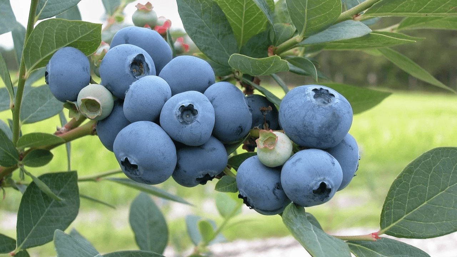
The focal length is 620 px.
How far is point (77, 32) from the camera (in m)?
0.155
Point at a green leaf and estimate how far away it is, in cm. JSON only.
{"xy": [372, 41], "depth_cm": 16.5}
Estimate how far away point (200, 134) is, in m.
0.147
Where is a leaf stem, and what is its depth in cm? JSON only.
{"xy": [360, 237], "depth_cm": 16.2}
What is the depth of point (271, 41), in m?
0.171
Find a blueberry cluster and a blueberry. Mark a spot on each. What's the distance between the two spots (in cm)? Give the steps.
Blueberry cluster: pixel (205, 120), depth ≈ 14.8 cm
Blueberry: pixel (315, 116), depth ≈ 14.4 cm
Offset across the image ≈ 2.6 cm
Depth offset = 14.8 - 14.4 = 0.4 cm
Straight-line distance = √(offset across the image² + depth offset²) = √(2.6² + 0.4²) = 2.6 cm
